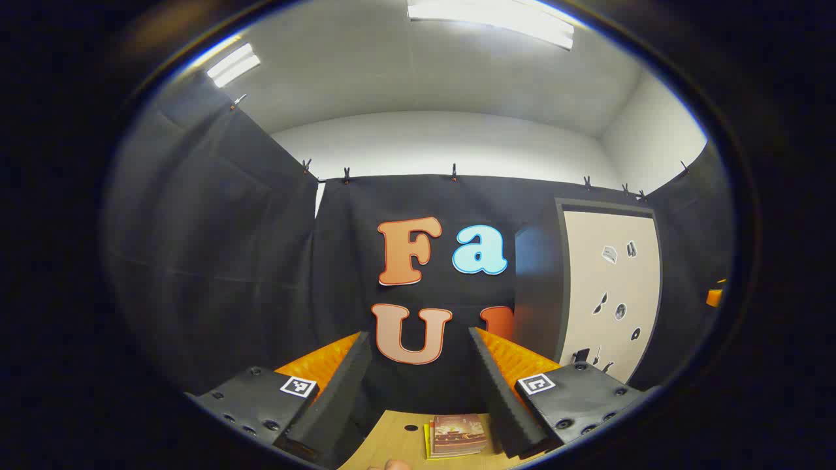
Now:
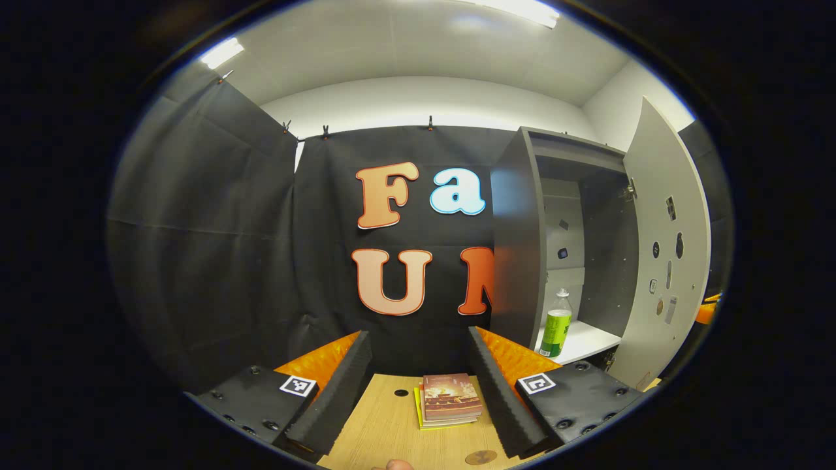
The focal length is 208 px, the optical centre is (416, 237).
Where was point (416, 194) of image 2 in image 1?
[438, 253]
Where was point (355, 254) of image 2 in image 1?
[375, 308]
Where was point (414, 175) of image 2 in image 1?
[437, 231]
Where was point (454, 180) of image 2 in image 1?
[478, 238]
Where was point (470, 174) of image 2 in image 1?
[493, 232]
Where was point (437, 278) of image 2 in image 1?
[456, 335]
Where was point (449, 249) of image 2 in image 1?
[469, 308]
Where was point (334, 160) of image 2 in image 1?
[355, 209]
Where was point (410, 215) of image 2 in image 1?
[432, 274]
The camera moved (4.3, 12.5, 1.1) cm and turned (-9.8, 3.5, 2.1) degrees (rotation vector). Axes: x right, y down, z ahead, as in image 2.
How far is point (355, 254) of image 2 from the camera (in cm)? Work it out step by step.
In image 1: (375, 308)
Lens distortion: too large to triangulate
Depth by eye ≈ 85.9 cm
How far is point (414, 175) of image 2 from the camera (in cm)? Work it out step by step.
In image 1: (437, 231)
Lens distortion: too large to triangulate
Depth by eye ≈ 88.7 cm
